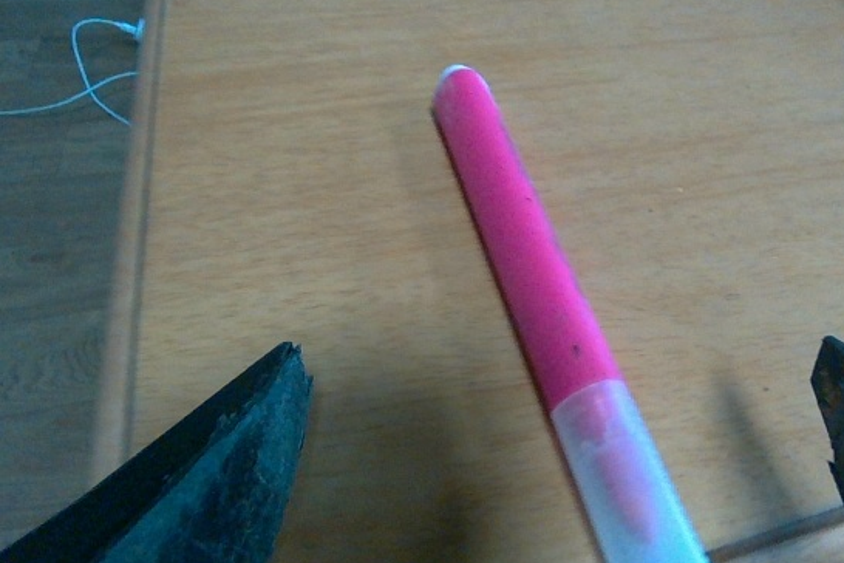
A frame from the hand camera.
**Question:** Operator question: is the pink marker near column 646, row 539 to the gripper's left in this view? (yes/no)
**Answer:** No

